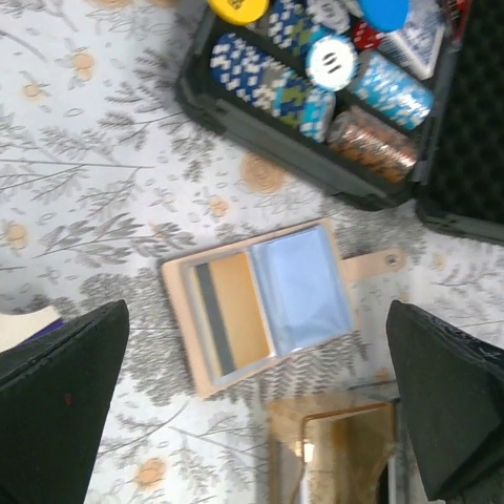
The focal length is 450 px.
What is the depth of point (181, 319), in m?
0.325
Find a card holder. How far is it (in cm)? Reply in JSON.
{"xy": [256, 291], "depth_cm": 36.3}
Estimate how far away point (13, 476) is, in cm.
8.1
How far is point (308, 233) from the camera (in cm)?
38.1
